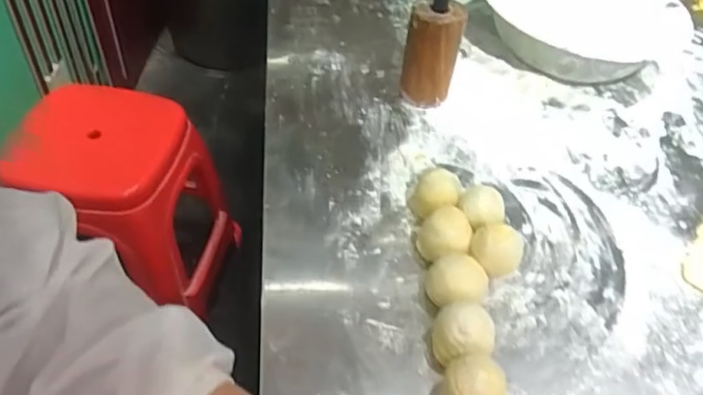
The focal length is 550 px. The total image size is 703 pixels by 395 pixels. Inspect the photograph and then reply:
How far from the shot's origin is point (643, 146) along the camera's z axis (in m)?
0.678

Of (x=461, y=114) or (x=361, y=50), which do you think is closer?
(x=461, y=114)

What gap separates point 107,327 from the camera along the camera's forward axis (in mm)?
327

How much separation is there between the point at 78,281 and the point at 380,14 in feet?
2.059

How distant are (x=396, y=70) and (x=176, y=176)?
20.36 inches

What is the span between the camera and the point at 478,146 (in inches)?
25.50

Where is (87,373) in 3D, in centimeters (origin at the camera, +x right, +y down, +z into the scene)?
(-14.5, 9.6, 31.0)

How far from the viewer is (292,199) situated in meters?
0.578

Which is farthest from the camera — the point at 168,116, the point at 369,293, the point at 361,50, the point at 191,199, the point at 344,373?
the point at 191,199

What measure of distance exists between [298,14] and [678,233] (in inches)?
23.54

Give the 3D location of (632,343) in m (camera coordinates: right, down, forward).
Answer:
(0.252, 0.131, 0.490)

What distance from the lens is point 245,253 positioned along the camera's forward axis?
149.2cm

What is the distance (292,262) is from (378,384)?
137 mm

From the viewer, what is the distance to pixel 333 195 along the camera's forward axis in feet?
1.924

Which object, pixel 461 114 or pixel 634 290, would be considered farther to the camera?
pixel 461 114

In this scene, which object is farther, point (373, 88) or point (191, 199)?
point (191, 199)

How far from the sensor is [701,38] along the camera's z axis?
33.40 inches

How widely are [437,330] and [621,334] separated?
0.180m

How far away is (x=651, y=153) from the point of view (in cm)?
67.1

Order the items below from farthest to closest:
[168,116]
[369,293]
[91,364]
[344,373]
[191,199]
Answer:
[191,199]
[168,116]
[369,293]
[344,373]
[91,364]

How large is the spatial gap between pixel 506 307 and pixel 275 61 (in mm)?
431

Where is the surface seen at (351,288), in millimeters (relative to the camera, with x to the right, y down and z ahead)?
(1, 82, 506)

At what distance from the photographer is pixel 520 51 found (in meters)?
0.744
